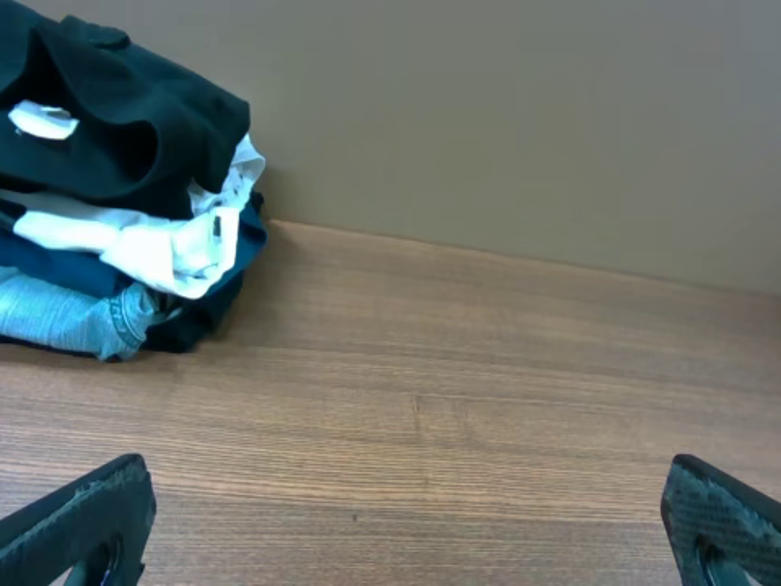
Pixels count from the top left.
Input: How far is it from the fingertips to the dark cloth at (x=163, y=124) (cm)?
Output: 30.7 centimeters
